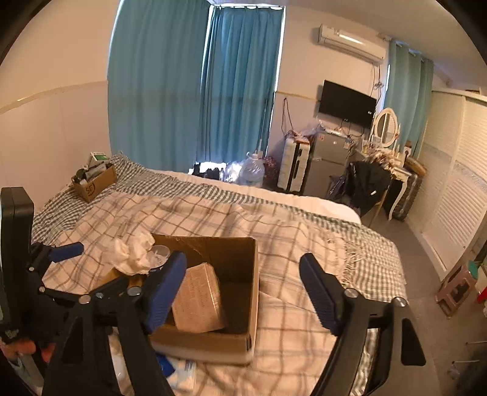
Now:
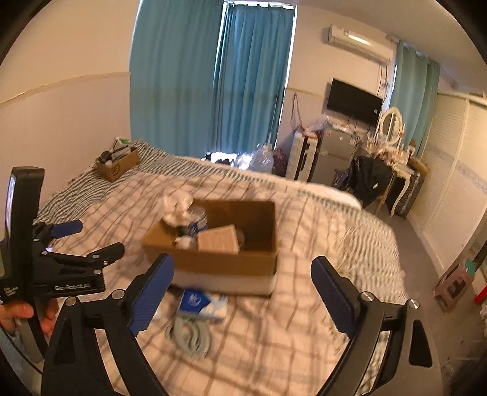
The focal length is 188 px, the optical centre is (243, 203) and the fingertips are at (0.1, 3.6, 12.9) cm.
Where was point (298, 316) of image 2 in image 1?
[284, 381]
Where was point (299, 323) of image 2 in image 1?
[286, 389]
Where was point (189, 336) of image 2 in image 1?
out of view
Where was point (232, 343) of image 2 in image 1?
out of view
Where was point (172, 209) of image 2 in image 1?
[126, 256]
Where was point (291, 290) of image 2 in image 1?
[277, 348]
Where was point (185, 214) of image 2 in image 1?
[143, 260]
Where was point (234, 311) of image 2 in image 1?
[204, 380]
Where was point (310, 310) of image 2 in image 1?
[300, 372]
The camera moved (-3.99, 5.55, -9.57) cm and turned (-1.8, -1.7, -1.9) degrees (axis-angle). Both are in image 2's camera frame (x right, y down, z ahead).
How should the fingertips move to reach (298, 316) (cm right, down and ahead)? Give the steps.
In image 1: (284, 381)
Lens distortion: too large to triangulate
Depth by eye ≈ 27.2 cm
Right of the camera ≈ 9.5 cm
Down from the camera ≈ 19.3 cm
Offset = (right, down, depth) − fingertips = (9.5, 19.3, 27.2) − (0.1, 3.6, 12.9) = (9.4, 15.7, 14.3) cm
Would the fingertips close on that exact spot? no
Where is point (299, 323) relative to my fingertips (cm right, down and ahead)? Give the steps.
In image 1: (286, 389)
Lens distortion: too large to triangulate
Depth by eye ≈ 26.6 cm
Right of the camera ≈ 9.8 cm
Down from the camera ≈ 20.6 cm
Offset = (right, down, depth) − fingertips = (9.8, 20.6, 26.6) − (0.1, 3.6, 12.9) = (9.7, 17.0, 13.7) cm
Would the fingertips close on that exact spot? no
